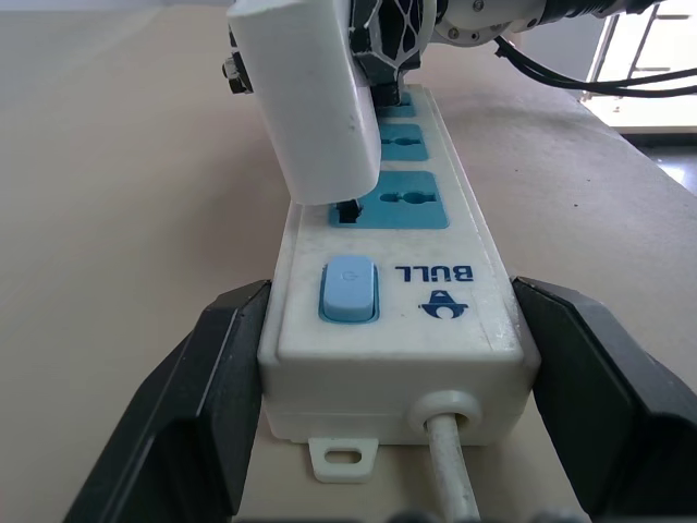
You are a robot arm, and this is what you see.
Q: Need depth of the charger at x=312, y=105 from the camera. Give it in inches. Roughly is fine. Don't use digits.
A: four inches
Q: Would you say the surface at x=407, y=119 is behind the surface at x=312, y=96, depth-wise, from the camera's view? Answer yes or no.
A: yes
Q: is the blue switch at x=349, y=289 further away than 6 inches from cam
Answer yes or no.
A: no
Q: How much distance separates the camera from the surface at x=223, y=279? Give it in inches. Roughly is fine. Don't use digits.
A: six inches
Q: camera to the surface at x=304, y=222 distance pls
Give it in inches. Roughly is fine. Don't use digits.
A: five inches
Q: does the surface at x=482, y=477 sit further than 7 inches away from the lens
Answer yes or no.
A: no
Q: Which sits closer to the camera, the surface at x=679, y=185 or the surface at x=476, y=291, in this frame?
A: the surface at x=476, y=291
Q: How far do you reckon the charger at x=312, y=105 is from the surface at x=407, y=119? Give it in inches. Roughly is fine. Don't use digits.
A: four inches
